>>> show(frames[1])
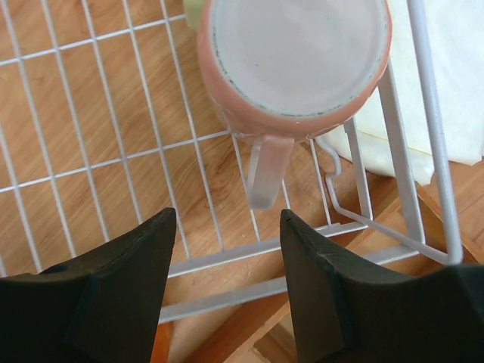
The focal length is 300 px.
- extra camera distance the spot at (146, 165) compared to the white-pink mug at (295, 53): 13.6 cm
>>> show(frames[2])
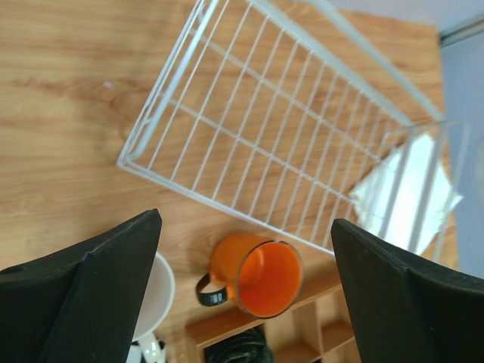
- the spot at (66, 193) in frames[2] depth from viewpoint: 30.8 cm
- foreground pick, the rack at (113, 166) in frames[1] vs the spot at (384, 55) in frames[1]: the spot at (384, 55) in frames[1]
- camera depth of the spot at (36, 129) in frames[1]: 24.9 cm
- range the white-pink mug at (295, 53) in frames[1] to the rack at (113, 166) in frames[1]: 19.3 cm
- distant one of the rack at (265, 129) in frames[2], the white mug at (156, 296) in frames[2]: the rack
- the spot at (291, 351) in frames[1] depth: 26.5 cm
